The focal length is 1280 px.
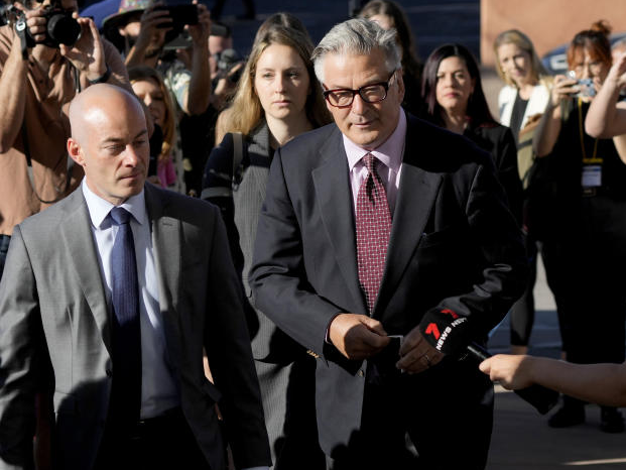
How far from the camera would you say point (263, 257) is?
15.1 ft

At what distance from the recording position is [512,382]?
12.5ft

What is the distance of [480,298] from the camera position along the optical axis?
14.0ft

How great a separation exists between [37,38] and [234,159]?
3.22 ft

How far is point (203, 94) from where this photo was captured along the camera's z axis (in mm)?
7412

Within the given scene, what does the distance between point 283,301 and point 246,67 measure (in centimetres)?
152

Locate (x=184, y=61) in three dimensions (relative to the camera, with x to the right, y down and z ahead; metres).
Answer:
(-0.94, -1.27, 9.36)

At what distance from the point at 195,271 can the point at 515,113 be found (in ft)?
18.1

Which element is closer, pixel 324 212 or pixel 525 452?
pixel 324 212

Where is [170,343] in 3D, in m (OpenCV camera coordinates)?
(-0.44, 0.33, 3.93)

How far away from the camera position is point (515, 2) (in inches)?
782

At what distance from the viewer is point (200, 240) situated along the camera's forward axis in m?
4.07

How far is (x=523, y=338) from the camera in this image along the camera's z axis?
869 centimetres

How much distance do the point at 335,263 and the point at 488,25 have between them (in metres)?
16.1

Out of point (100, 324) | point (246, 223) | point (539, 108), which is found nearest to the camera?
point (100, 324)

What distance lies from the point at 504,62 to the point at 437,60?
8.46 ft

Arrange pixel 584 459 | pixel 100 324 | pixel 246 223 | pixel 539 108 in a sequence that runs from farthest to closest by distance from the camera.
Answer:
1. pixel 539 108
2. pixel 584 459
3. pixel 246 223
4. pixel 100 324

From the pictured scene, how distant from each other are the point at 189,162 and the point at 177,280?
393cm

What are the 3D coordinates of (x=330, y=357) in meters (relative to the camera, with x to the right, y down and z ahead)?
(0.06, 0.42, 4.36)

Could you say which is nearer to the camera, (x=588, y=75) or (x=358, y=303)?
(x=358, y=303)

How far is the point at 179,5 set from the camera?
691 cm

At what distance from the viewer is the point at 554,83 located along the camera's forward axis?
8.06 metres

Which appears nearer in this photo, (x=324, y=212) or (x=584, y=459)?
(x=324, y=212)
